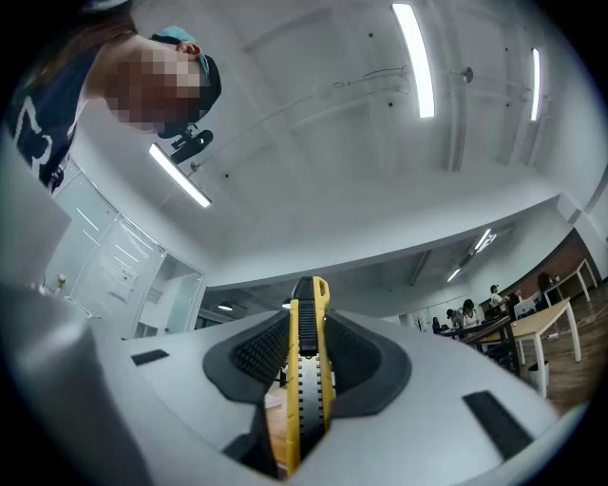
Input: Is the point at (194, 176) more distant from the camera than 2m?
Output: Yes.
